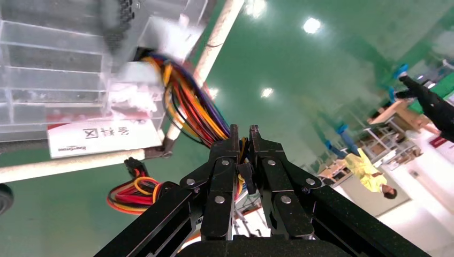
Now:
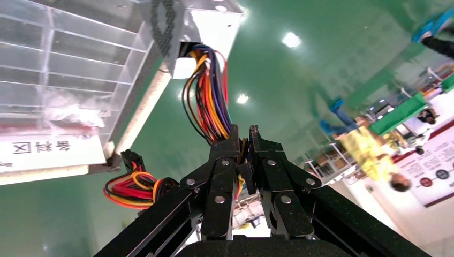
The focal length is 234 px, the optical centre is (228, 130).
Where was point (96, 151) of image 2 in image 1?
[150, 135]
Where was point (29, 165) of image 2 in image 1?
[98, 147]
